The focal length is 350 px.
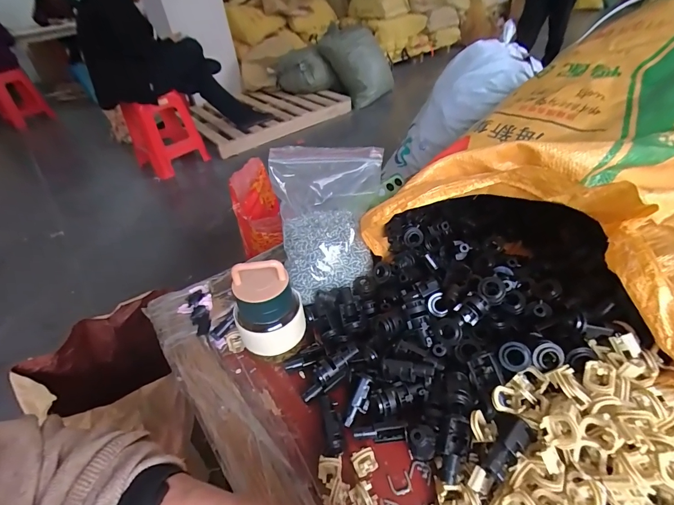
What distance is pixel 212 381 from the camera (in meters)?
0.388

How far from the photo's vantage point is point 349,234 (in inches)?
17.27

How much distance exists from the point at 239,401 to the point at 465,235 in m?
0.377

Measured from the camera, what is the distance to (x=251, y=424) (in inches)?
13.83

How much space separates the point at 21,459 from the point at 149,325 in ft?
2.012

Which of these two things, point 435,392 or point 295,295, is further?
point 295,295

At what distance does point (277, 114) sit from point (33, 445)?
277.0cm

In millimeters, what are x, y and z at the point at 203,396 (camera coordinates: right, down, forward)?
(-144, 155, 375)

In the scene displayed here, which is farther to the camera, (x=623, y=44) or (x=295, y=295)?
(x=623, y=44)

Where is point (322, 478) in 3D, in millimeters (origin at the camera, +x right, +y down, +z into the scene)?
(-13, 209, 321)

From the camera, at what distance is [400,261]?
435 millimetres

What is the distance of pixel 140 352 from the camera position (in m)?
0.849

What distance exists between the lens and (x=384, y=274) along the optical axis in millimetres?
426

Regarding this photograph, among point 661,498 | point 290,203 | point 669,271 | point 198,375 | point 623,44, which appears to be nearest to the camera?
point 661,498

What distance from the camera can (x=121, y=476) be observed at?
0.794 ft

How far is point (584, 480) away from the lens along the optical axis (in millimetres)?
263

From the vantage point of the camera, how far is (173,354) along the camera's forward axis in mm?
420

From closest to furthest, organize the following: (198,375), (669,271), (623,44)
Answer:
(669,271), (198,375), (623,44)

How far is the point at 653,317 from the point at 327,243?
320mm

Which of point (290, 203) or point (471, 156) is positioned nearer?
point (471, 156)

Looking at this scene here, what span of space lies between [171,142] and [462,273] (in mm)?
2697

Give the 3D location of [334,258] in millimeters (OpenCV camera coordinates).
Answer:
(-3, 8, 437)

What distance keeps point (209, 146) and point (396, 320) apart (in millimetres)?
2595
